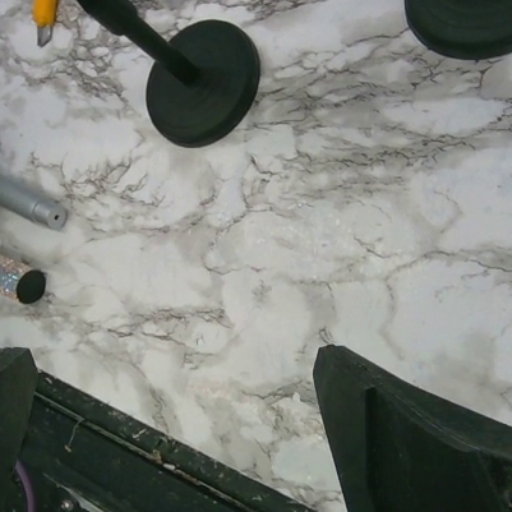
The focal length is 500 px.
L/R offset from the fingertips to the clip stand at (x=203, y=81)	17 mm right
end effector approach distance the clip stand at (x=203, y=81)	330 mm
